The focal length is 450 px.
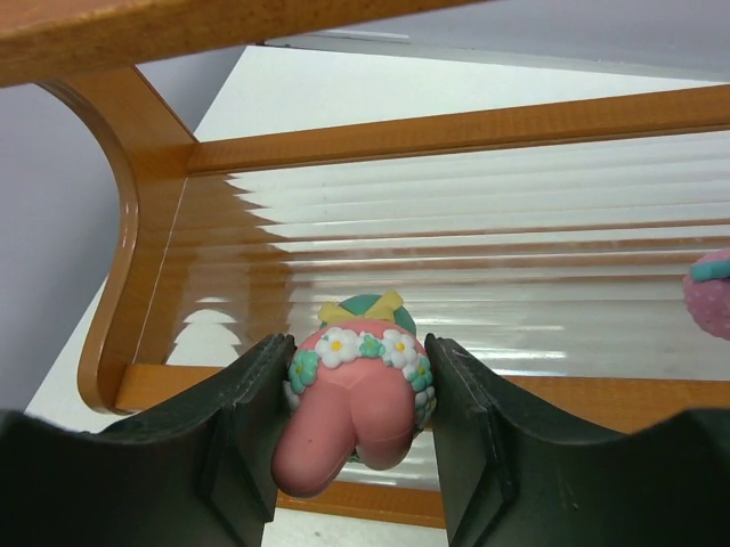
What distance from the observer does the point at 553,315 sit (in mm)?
169

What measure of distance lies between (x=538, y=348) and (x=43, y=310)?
1.482ft

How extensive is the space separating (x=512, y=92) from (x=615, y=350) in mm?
323

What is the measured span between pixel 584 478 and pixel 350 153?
0.193 meters

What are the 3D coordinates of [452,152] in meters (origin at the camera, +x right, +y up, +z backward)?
(0.042, 0.056, -0.209)

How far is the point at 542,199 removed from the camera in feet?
0.624

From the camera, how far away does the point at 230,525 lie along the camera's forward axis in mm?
78

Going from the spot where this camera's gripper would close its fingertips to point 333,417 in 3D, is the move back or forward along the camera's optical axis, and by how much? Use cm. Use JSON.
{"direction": "back", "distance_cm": 4.4}

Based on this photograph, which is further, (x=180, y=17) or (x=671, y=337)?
(x=671, y=337)

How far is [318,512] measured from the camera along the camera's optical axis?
0.293m

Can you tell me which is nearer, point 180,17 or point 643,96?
point 180,17

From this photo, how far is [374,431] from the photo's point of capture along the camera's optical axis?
106mm

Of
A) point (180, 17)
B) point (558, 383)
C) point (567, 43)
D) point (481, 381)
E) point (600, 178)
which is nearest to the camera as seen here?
point (180, 17)

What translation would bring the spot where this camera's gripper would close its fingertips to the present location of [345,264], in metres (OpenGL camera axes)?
(-0.005, 0.022, -0.051)

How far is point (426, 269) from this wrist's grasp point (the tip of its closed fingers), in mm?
54

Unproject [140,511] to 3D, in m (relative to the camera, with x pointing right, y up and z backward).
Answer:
(-0.027, -0.029, -0.054)

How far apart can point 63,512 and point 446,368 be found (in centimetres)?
8.6

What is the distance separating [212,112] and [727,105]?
18.19 inches

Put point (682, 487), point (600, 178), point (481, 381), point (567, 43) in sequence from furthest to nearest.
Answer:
point (567, 43) > point (600, 178) > point (481, 381) > point (682, 487)

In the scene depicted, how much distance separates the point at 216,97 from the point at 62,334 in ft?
0.987

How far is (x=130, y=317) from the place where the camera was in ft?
0.660

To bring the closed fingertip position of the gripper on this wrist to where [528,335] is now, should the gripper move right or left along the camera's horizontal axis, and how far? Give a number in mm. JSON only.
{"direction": "right", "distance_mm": 65}

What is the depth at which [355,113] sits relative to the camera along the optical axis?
44.7cm

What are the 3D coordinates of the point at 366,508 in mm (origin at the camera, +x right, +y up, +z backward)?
(2, -146, -275)

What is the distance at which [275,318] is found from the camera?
0.647 ft

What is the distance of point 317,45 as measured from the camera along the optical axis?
521 millimetres
